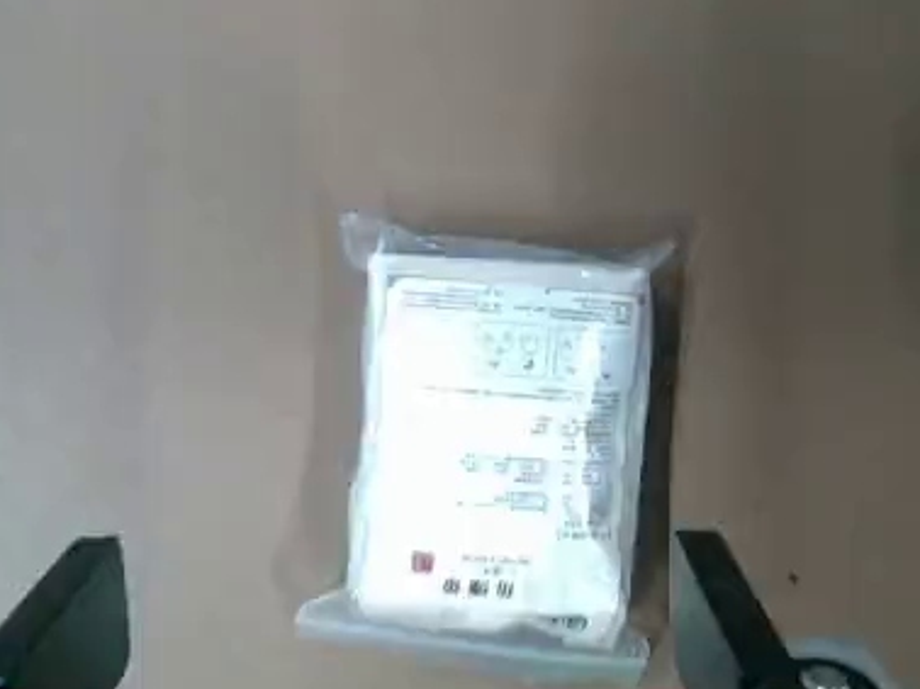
Query: Hey, is the gauze at <502, 441> within 0.073 m of your fingertips right now?
(1) Yes (2) No
Result: (2)
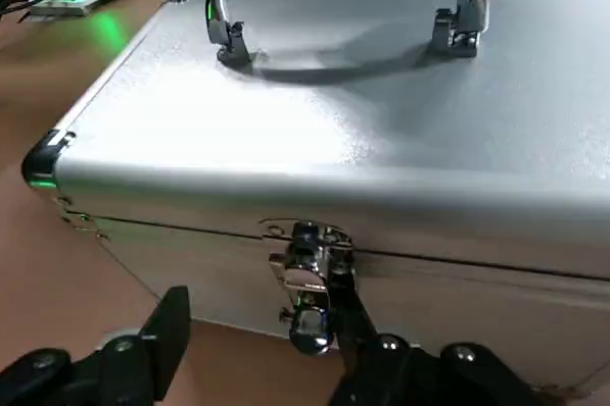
Query: Hey, is the latch at <310, 273> within 0.06 m of your fingertips right now?
(1) No (2) Yes
Result: (2)
